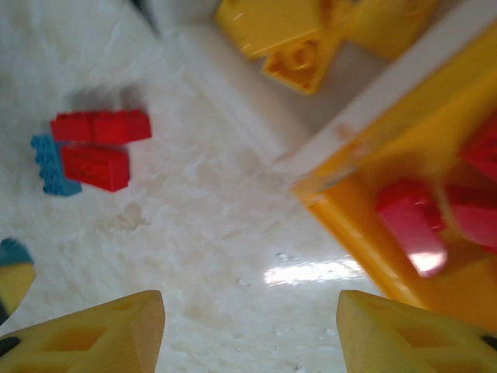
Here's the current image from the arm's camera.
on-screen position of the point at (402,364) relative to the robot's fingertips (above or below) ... below
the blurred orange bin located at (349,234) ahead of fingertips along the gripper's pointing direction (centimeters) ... 7.1
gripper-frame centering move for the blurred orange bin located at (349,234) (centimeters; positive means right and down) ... [5.5, 2.2]
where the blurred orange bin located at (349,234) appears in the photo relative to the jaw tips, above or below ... above
